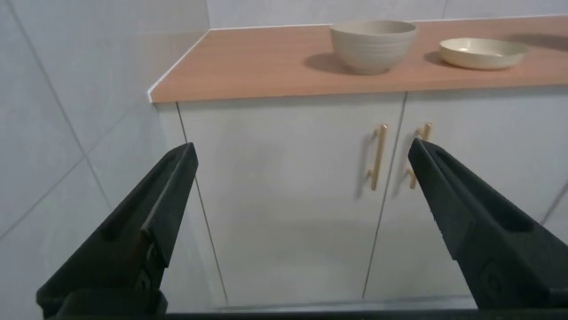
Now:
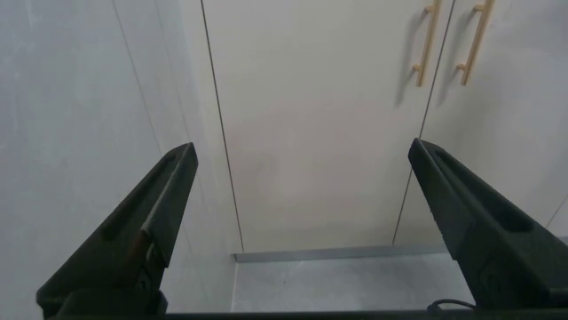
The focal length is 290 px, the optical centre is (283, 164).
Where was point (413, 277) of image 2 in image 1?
out of view
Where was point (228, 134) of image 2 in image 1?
[209, 222]
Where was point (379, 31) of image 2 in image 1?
[335, 149]
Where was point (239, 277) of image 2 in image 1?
out of view
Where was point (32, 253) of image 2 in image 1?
out of view
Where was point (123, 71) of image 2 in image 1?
hidden
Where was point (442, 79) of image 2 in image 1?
[395, 180]
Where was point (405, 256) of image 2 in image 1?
[376, 306]
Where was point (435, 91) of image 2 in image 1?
[389, 188]
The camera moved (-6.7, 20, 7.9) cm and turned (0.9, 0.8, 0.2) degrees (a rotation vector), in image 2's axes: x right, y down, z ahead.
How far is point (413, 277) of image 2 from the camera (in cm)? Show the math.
Same point in image 1: out of view, so can't triangulate
Depth ≈ 78.9 cm
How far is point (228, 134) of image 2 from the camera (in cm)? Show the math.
Same point in image 1: (209, 222)
Lens distortion: small
With the camera's turn undone = (209, 222) rotated by (-0.9, -0.8, -0.2) degrees = (205, 227)
Disparity in y = 227 - 134 = 93 px
Pixels from centre = 227 - 164 = 63 px
Depth = (focal length · move down - pixels from centre · move ahead) / disparity = (290 · 20 - 63 · 7.9) / 93 = (5800 - 497.7) / 93 = 5302.3 / 93 = 57.0 cm
